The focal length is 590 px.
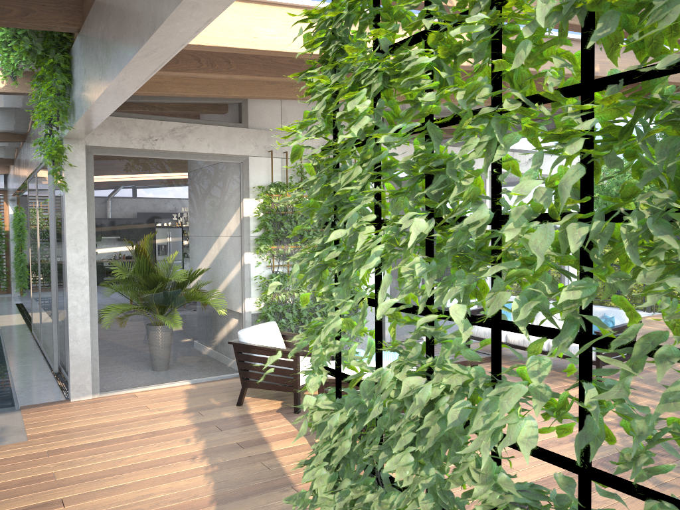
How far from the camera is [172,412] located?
571 cm

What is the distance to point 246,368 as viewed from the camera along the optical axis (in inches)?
229

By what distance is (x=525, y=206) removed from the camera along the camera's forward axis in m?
0.98

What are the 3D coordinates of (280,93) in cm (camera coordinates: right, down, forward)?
(-68, -183, 669)

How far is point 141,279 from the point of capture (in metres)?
6.49

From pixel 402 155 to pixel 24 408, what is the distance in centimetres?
552

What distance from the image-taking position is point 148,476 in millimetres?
4204

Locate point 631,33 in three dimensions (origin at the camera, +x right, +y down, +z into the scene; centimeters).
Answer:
(48, -36, 96)

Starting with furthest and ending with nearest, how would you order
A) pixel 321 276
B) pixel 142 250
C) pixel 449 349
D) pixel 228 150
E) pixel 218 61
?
pixel 228 150 > pixel 142 250 > pixel 218 61 > pixel 321 276 > pixel 449 349

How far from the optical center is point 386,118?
1.49 metres

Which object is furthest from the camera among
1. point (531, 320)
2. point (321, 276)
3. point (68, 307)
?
point (68, 307)

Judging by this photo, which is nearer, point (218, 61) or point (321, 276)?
point (321, 276)

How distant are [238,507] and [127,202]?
3817 mm

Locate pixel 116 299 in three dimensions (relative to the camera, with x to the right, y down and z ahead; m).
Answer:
(-2.41, 0.48, 6.36)

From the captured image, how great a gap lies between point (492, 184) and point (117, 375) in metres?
6.07

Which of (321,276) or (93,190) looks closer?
(321,276)

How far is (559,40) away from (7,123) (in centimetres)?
1037

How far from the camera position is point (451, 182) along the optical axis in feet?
4.08

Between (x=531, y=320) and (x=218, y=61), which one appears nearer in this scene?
(x=531, y=320)

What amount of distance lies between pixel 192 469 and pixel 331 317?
333cm

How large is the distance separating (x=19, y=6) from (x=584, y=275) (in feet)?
16.5

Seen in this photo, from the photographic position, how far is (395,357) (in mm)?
4525

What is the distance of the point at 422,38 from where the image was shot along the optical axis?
52.3 inches
